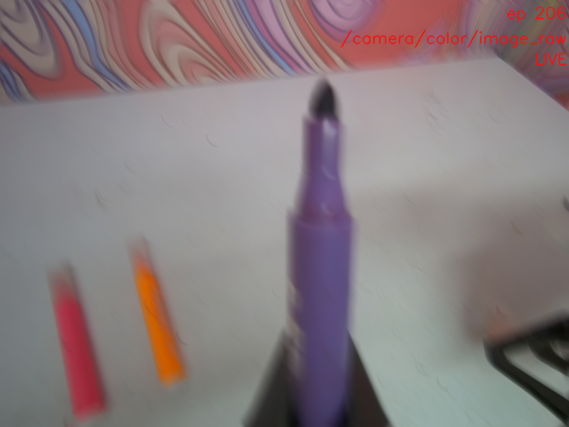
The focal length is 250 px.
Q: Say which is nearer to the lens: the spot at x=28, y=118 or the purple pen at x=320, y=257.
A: purple pen at x=320, y=257
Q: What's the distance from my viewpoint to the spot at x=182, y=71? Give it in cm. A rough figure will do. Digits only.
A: 47
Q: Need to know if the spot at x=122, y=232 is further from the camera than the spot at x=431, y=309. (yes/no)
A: Yes
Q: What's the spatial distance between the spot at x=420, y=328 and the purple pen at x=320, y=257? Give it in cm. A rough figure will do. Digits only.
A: 25
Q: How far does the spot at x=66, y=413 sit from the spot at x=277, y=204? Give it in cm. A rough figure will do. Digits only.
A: 24
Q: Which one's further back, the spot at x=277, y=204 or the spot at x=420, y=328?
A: spot at x=277, y=204
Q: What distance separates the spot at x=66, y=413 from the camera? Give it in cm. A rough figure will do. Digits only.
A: 22
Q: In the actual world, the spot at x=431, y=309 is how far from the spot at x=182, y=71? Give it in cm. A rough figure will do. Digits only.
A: 51
